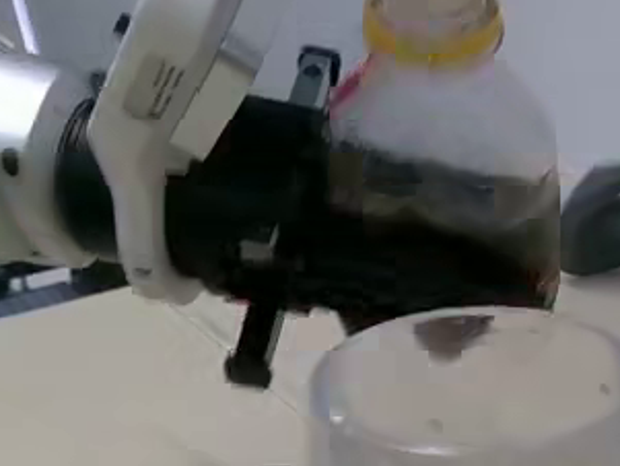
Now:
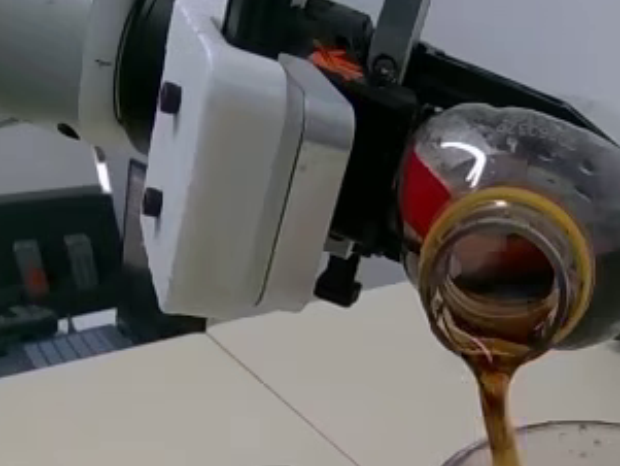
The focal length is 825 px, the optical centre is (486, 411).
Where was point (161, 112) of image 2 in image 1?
moved
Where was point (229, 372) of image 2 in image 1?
[181, 319]
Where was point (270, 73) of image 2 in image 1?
moved
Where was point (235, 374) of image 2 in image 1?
[187, 321]
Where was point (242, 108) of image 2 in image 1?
moved
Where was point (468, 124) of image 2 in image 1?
moved
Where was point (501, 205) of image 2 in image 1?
moved
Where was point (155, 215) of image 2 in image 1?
moved
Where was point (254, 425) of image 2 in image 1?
[206, 371]
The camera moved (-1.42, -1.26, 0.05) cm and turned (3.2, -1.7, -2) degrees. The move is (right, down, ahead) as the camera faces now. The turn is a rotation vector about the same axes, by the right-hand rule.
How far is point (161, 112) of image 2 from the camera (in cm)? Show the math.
Same point in image 1: it moved, so can't triangulate
Estimated depth ≈ 15.7 cm
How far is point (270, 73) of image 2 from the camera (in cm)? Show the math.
Same point in image 1: it moved, so can't triangulate
Estimated depth ≈ 14.0 cm
